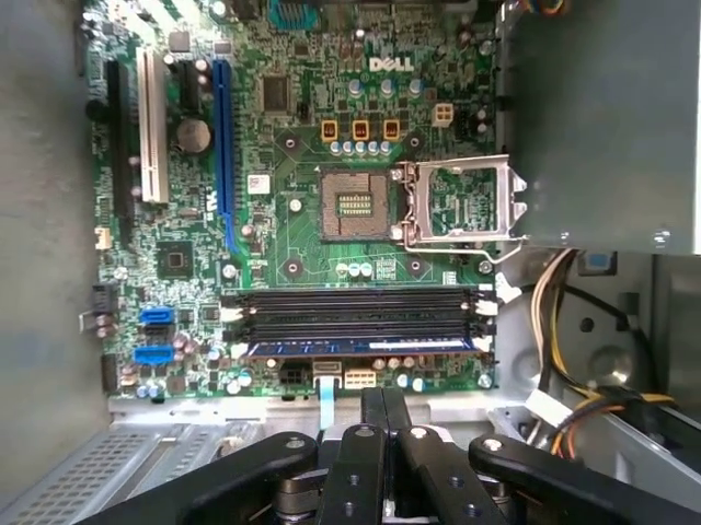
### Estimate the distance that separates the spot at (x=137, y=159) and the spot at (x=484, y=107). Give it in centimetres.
20.8 centimeters

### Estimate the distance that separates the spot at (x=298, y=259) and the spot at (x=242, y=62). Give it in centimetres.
12.3 centimeters

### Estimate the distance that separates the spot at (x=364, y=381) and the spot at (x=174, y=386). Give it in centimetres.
11.8 centimeters

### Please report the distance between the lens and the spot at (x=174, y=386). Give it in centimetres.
26.8 centimeters

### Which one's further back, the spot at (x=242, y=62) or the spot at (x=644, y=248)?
the spot at (x=242, y=62)

